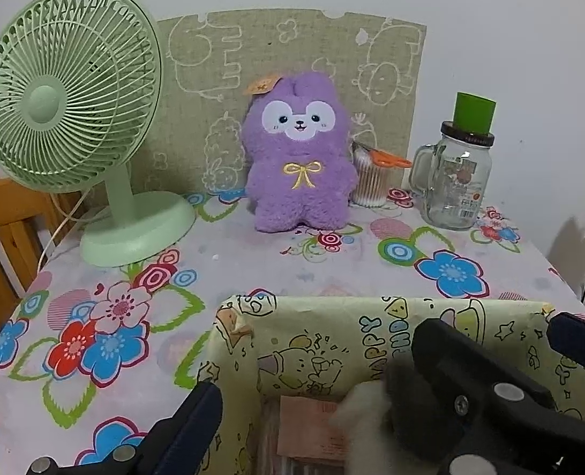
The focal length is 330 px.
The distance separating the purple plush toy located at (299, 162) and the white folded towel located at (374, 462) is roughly 31.5 cm.
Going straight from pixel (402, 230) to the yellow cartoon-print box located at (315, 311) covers 28.4 cm.
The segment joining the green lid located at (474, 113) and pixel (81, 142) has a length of 41.9 cm.
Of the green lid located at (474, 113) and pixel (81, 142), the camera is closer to pixel (81, 142).
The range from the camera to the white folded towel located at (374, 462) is 12.5 cm.
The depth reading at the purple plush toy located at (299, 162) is 37.3 cm.
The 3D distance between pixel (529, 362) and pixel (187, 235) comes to 37.9 cm.
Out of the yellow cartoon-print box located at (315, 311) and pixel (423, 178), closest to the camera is the yellow cartoon-print box located at (315, 311).
